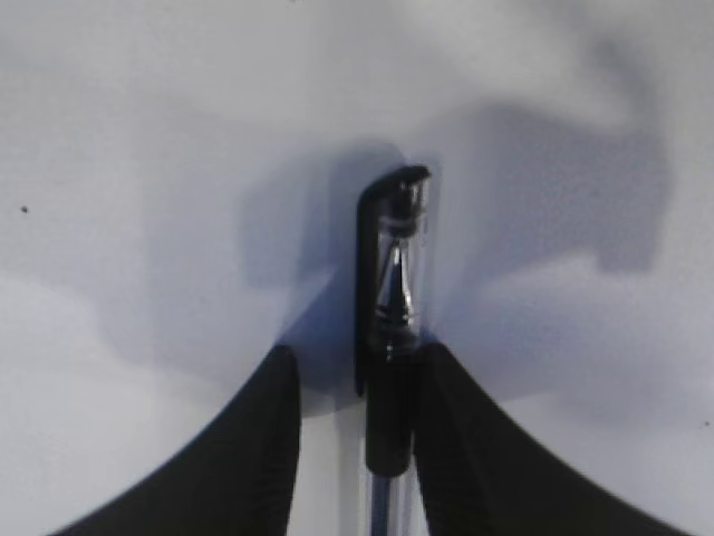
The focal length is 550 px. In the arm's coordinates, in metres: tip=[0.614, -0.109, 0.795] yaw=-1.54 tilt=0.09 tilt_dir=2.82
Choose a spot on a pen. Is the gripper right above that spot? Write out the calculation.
Pen: at (396, 280)
Where the gripper would land: (354, 361)
Gap right in the picture ≈ 0.008 m
Gap up in the picture ≈ 0.025 m
Picture right, in the arm's axes = (cos(yaw), sin(yaw)) = (cos(-1.54), sin(-1.54)) = (0.031, -1.000)
Picture up, in the arm's axes = (-sin(yaw), cos(yaw)) = (1.000, 0.031)
Move = gap right × picture right + gap up × picture up = 0.008 × (0.031, -1.000) + 0.025 × (1.000, 0.031) = (0.025, -0.007) m
Goal = tip + move = (0.614, -0.109) + (0.025, -0.007) = (0.639, -0.116) m
Length of the move = √(0.025² + (-0.007)²) = 0.026 m
Lined up (within 0.02 m)? 0.026 ≥ 0.02, so no
